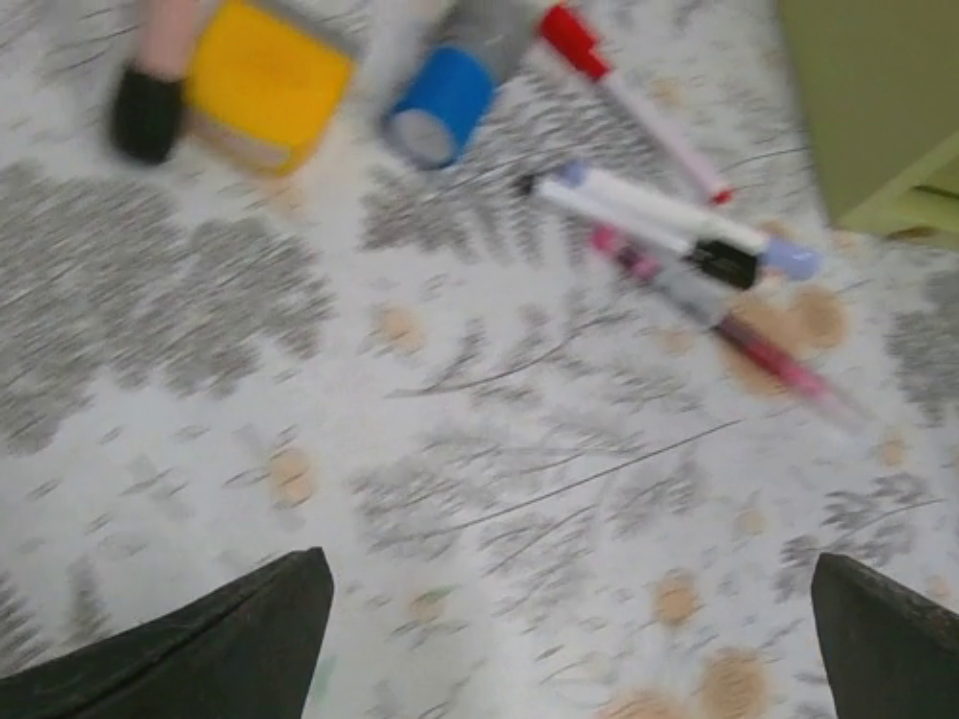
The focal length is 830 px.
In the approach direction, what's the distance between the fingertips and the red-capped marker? 26.4 cm.
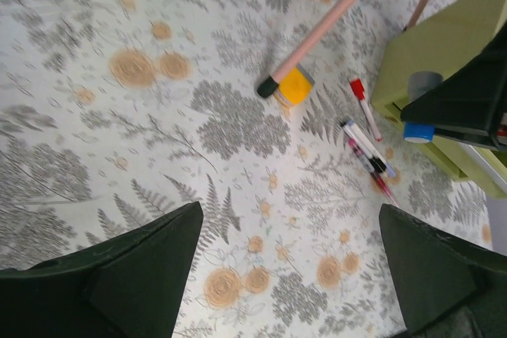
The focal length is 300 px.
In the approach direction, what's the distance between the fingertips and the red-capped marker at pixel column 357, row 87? 32.2 cm.
